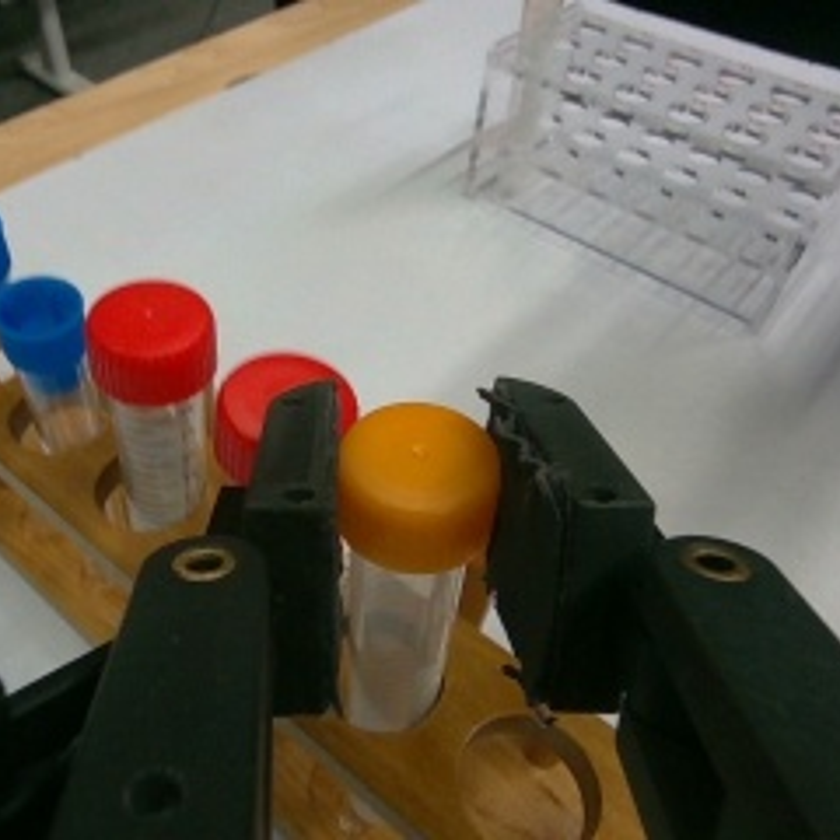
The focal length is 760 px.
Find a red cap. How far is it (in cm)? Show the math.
Position in the image: (148, 323)
Edge pixels: (89, 343), (215, 343)
Size in the image = 215 - 89 = 126 px
Actual size ≈ 2.0 cm
Distance = focal length · actual size / size in the image = 760 · 2.0 / 126 = 12.1 cm
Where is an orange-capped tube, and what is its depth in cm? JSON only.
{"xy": [418, 456], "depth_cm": 8.5}
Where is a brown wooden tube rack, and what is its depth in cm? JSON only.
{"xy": [400, 778], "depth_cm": 12.0}
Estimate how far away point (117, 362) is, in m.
0.119
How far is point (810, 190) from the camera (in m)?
0.276
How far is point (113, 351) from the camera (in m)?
0.119
